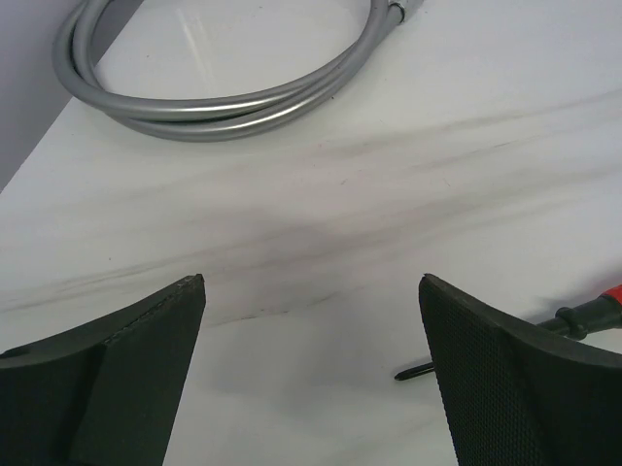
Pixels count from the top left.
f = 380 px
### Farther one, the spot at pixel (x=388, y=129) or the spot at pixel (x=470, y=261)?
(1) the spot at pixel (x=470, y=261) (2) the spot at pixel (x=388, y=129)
2

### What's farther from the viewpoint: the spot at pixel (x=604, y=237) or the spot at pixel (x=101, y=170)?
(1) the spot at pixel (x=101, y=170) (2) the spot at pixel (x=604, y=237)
1

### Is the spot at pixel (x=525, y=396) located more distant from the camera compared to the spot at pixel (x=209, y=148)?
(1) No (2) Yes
1

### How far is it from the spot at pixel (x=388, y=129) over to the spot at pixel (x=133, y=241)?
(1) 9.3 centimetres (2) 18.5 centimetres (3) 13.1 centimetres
2

